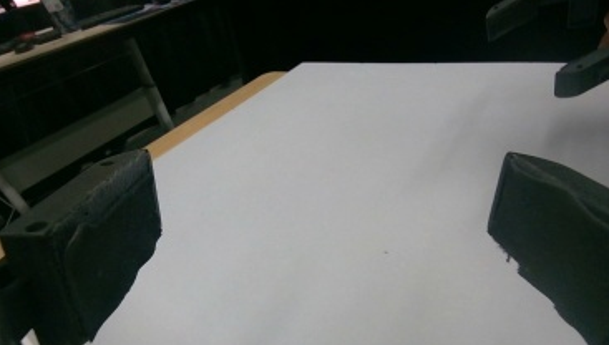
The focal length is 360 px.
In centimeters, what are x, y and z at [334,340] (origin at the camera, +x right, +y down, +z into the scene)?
(1.9, 10.5, 22.2)

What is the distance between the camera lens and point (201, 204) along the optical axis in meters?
0.37

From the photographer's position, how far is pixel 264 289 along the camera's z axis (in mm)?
266

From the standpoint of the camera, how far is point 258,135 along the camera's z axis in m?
0.48

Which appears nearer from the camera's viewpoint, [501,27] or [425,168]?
[501,27]

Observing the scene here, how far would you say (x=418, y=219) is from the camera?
0.29 meters

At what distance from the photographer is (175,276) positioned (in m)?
0.29

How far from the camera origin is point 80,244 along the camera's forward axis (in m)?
0.06

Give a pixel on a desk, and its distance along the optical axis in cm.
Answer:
(40,50), 107.3 cm

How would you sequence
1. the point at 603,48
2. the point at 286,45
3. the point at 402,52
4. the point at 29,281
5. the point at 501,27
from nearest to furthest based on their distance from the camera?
1. the point at 29,281
2. the point at 603,48
3. the point at 501,27
4. the point at 402,52
5. the point at 286,45

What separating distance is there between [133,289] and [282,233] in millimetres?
131

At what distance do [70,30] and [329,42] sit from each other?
887 millimetres

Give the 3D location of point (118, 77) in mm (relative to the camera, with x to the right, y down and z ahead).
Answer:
(-1030, -528, 1980)

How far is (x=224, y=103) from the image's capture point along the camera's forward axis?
0.65 meters

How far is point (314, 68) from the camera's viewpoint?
0.66 metres

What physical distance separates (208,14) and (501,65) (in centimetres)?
226.9

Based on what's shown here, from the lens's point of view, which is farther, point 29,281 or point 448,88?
point 448,88

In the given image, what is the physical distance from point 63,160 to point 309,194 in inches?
65.52
